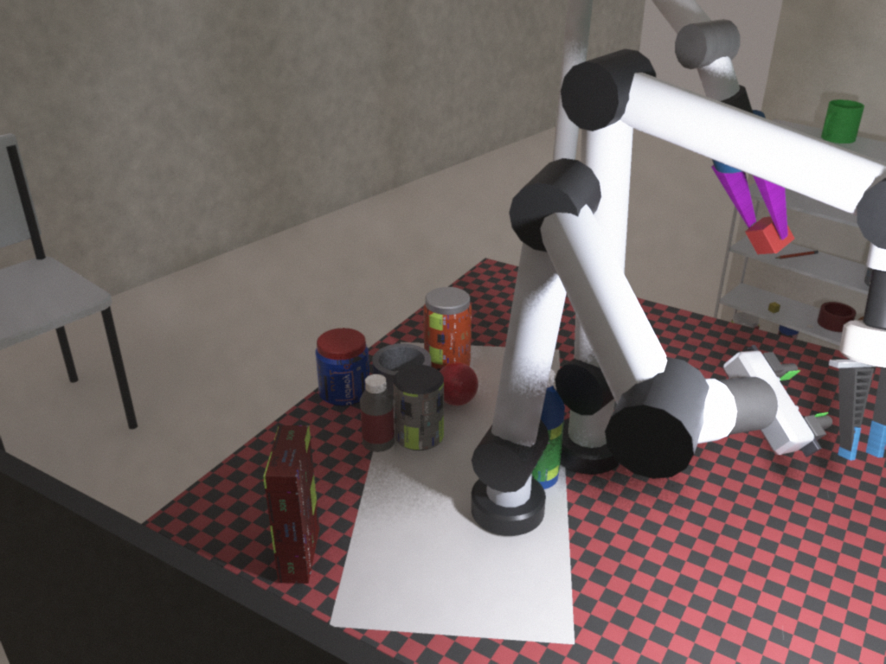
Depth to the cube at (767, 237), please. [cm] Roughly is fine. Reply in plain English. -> 118 cm or so.
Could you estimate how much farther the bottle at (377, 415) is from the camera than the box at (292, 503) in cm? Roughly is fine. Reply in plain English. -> Something like 25 cm.
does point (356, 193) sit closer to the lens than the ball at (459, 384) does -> no
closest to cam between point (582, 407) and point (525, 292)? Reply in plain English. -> Point (525, 292) is closer to the camera.
